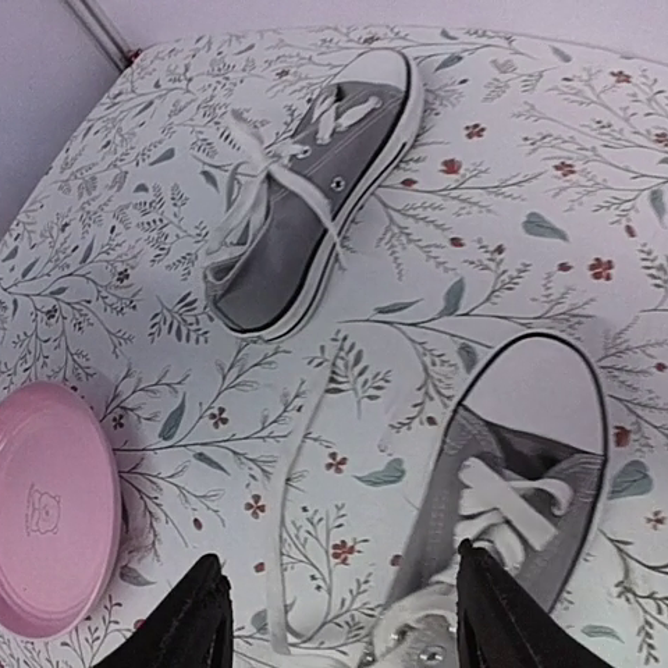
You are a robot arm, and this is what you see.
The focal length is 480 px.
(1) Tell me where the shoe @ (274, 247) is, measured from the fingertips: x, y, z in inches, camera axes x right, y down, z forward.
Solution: (-1.4, -3.9, 6.6)
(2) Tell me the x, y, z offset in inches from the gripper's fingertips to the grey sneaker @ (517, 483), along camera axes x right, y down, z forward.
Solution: (2.8, 0.3, 3.1)
